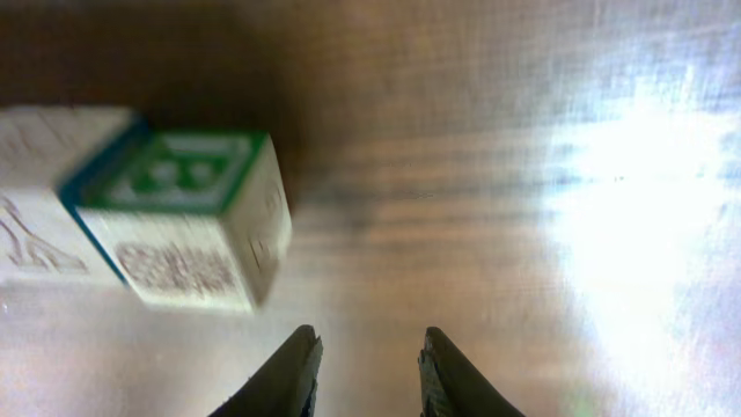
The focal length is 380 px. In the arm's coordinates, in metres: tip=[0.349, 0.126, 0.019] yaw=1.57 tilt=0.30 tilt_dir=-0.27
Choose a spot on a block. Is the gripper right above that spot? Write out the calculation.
Block: at (183, 210)
Spot straight below the gripper: (374, 264)
Error right in the image ≈ -0.034 m
Error up in the image ≈ 0.043 m
Image right, in the arm's axes = (cos(yaw), sin(yaw)) = (cos(1.57), sin(1.57)) = (0.001, 1.000)
Image up, in the arm's axes = (-sin(yaw), cos(yaw)) = (-1.000, 0.001)
Move = error right × image right + error up × image up = -0.034 × (0.001, 1.000) + 0.043 × (-1.000, 0.001) = (-0.043, -0.034) m
Target = tip + move = (0.349, 0.126) + (-0.043, -0.034) = (0.306, 0.092) m
Length of the move = √((-0.043)² + (-0.034)²) = 0.055 m
Lined up (within 0.02 m)? 0.055 ≥ 0.02, so no
